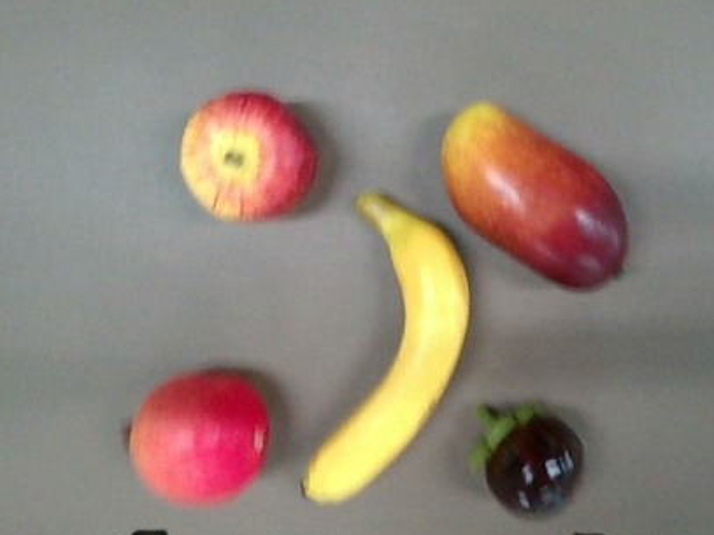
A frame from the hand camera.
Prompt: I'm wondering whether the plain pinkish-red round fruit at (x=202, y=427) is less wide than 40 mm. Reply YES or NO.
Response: NO.

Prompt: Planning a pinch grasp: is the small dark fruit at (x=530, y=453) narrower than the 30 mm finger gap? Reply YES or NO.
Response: NO.

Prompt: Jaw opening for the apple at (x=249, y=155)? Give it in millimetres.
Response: 70

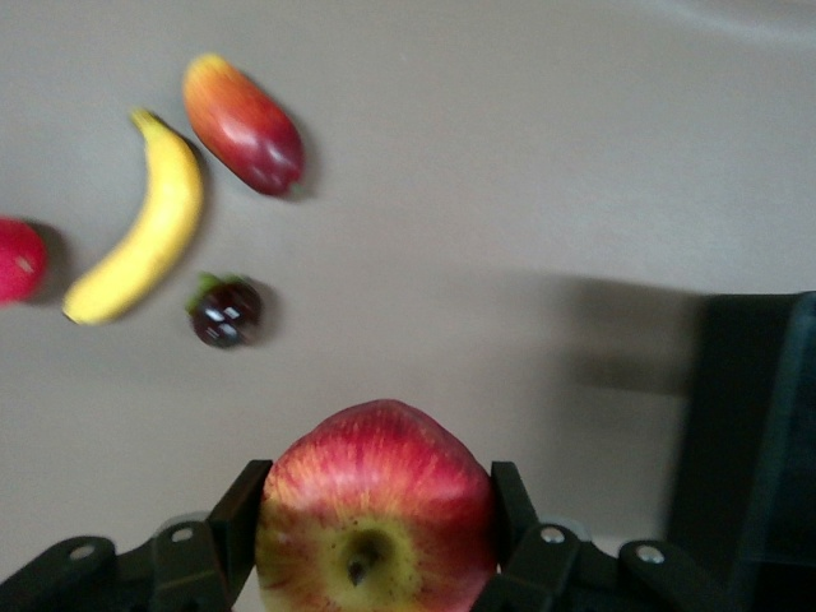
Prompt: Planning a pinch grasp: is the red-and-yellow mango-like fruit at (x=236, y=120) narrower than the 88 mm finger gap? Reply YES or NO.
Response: YES.

